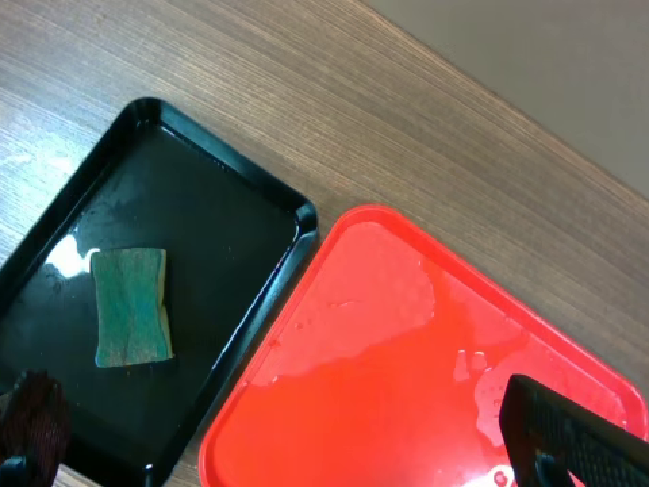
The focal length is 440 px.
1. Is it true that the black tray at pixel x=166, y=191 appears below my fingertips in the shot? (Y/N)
N.
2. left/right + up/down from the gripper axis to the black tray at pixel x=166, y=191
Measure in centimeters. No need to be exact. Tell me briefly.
It's 10 cm left and 6 cm down.
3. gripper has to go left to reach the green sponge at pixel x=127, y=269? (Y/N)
Y
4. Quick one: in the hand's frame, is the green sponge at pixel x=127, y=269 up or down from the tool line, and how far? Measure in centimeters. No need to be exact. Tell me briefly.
Shift 10 cm down.
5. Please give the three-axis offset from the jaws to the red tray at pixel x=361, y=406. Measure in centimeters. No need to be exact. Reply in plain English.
7 cm right, 24 cm down and 23 cm forward in the gripper frame.
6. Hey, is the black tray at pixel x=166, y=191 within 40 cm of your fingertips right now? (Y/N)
Y
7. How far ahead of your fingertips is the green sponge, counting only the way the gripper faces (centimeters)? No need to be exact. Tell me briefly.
It's 23 cm.
